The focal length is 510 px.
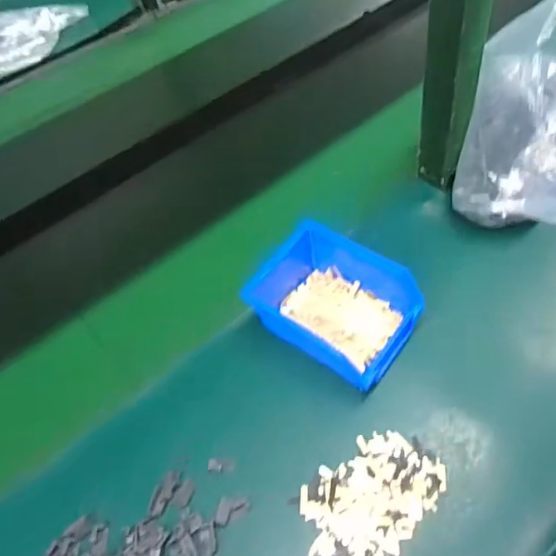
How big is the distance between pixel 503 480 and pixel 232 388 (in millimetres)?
253

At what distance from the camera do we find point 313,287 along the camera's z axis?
0.54 m

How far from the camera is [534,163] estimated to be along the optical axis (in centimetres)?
52.6

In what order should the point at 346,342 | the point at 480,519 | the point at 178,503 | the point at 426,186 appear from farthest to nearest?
the point at 426,186, the point at 346,342, the point at 178,503, the point at 480,519

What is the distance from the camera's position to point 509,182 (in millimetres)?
535

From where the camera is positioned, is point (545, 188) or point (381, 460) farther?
point (545, 188)

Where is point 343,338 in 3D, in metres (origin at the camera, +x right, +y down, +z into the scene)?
(0.065, 0.060, 0.499)

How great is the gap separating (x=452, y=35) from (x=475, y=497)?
1.322 feet

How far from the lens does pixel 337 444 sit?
0.45 m

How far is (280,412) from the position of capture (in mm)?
474

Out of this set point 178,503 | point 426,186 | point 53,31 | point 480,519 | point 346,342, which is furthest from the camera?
point 53,31

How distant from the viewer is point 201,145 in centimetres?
82.5

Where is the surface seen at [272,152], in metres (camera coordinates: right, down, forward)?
(-0.006, -0.214, 0.887)

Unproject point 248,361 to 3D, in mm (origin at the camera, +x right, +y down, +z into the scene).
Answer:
(-26, 80, 497)

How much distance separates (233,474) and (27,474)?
185mm

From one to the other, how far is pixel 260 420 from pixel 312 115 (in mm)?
591

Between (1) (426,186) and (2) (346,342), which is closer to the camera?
(2) (346,342)

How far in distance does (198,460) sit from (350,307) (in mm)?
201

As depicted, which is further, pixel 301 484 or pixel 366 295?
pixel 366 295

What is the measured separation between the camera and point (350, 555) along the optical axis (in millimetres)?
403

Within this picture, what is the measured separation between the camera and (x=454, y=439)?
0.44m

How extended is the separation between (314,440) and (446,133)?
13.39 inches

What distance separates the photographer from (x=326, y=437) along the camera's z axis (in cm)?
45.7
